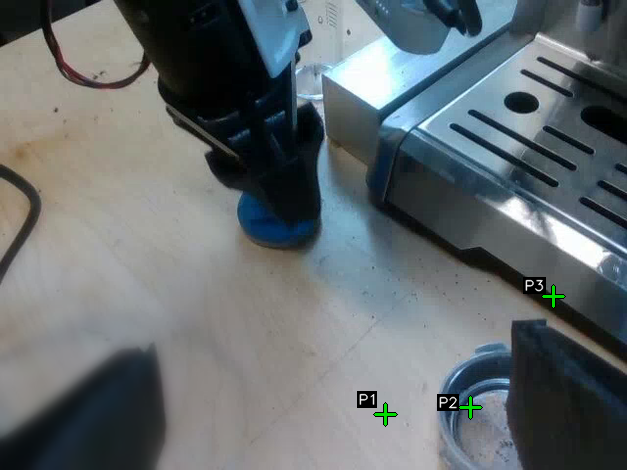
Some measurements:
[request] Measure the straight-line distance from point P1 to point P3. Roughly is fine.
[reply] 11 centimetres.
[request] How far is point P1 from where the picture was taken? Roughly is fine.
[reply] 29 centimetres.
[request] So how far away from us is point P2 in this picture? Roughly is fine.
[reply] 29 centimetres.
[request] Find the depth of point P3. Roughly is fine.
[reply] 32 centimetres.
